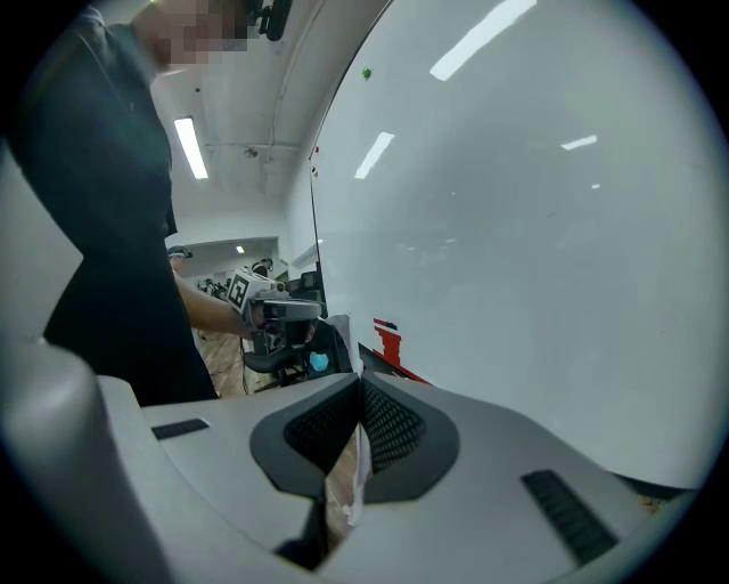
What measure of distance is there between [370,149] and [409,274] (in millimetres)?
288

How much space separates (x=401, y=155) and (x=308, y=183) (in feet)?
7.154

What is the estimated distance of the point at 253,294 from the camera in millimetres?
286

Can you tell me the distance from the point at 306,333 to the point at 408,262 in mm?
234

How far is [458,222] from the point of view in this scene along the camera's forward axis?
0.201m

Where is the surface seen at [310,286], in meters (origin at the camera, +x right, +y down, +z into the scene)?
(-0.477, -0.036, 1.463)

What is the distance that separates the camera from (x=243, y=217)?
9.919ft

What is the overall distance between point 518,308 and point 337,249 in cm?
54.5

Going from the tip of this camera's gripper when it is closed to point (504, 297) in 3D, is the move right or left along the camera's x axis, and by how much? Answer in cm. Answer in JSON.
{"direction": "right", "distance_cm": 16.8}

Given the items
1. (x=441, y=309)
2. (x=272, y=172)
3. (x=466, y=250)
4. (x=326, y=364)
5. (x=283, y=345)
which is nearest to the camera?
(x=466, y=250)

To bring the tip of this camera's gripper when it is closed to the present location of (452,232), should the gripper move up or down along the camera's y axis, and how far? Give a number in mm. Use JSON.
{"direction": "up", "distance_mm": 132}

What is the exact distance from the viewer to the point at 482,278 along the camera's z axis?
0.189 m

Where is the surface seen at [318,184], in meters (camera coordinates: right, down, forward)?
(-0.208, -0.475, 0.682)

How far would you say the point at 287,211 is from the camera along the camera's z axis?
10.428 ft

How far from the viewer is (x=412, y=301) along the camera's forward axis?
1.034 ft

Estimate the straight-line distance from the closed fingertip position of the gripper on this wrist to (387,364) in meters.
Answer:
0.352

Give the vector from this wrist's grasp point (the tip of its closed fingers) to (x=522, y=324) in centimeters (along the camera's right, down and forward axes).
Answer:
(18.2, -1.6, 4.5)

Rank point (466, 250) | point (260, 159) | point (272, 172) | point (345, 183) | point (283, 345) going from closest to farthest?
point (466, 250), point (283, 345), point (345, 183), point (260, 159), point (272, 172)

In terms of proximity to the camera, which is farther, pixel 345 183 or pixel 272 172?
pixel 272 172

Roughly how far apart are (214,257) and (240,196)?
2112 mm

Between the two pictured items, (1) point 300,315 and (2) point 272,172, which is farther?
(2) point 272,172

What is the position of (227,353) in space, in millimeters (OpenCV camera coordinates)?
(-2686, 1210, 2730)

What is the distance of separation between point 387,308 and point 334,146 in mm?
553

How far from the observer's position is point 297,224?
2.571m

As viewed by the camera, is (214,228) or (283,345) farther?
(214,228)

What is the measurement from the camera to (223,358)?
8.413ft

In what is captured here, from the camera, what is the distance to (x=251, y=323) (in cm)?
28.3
